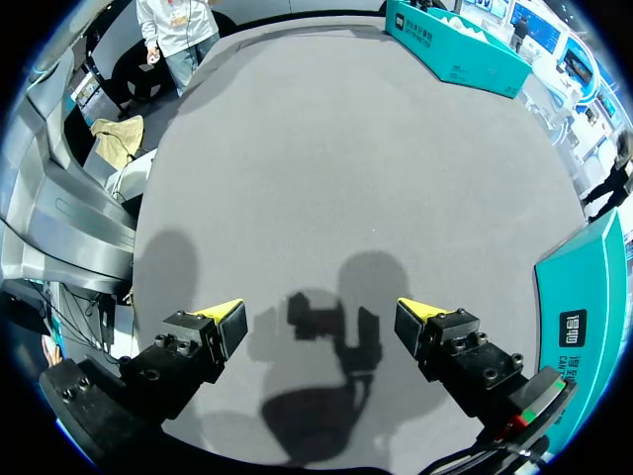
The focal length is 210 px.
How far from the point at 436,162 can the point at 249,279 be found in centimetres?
28.4

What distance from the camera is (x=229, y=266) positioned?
8.81 inches

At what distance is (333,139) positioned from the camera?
0.273 meters

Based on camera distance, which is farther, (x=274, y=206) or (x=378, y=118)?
(x=378, y=118)

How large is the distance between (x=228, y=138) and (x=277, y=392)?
0.359 m

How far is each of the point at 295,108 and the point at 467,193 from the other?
0.959 ft

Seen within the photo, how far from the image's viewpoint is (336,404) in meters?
0.164

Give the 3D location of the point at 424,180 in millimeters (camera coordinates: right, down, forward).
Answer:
(134, -61, 243)

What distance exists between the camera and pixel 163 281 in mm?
221

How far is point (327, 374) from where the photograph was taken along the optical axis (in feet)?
0.584

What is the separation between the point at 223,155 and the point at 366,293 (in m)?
0.273

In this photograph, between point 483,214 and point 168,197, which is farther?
point 168,197

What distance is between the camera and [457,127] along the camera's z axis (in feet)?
0.896

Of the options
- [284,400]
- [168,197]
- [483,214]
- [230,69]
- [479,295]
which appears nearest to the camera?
[284,400]

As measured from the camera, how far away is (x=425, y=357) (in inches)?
2.66

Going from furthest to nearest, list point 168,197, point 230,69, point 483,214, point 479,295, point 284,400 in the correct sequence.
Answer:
point 230,69 → point 168,197 → point 483,214 → point 479,295 → point 284,400

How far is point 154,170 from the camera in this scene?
11.41 inches

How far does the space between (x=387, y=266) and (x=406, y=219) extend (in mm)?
60

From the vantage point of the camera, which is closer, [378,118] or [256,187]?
[256,187]

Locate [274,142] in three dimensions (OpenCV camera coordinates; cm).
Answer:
(-6.7, -12.4, 27.9)

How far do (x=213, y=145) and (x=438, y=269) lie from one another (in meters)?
0.365

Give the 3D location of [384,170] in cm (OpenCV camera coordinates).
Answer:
(8.0, -7.2, 25.1)

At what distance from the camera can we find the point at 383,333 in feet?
0.619
